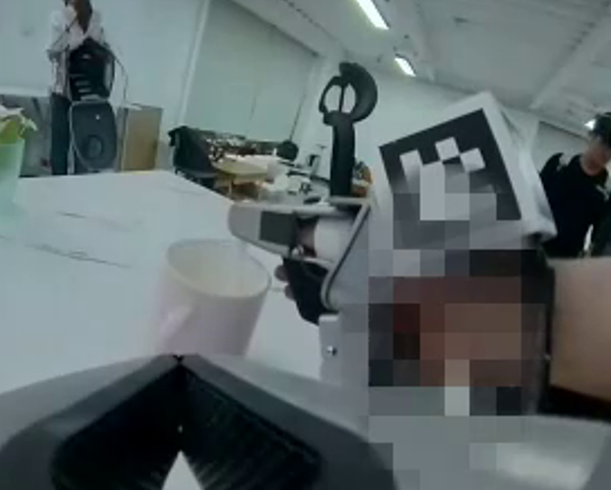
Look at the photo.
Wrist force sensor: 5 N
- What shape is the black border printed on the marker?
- Roughly square
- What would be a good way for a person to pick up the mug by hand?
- Hold it by its handle
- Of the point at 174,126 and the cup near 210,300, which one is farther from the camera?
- The point at 174,126
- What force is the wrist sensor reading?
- The wrist sensor is reading 5 N.
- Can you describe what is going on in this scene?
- A pale pink mug stands on a white table, close to a gripper device with a black-and-white marker on it. Behind the table is a bright room with more furniture, and people are standing in the background.
